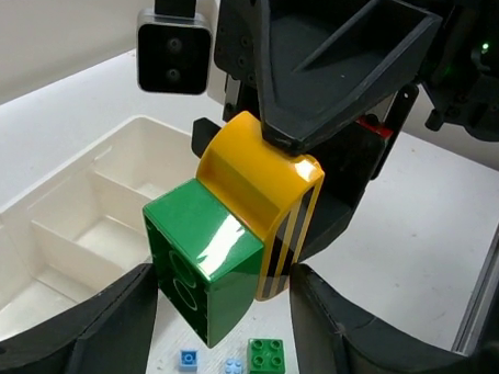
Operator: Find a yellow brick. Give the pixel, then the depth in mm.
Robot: (256, 182), 114mm
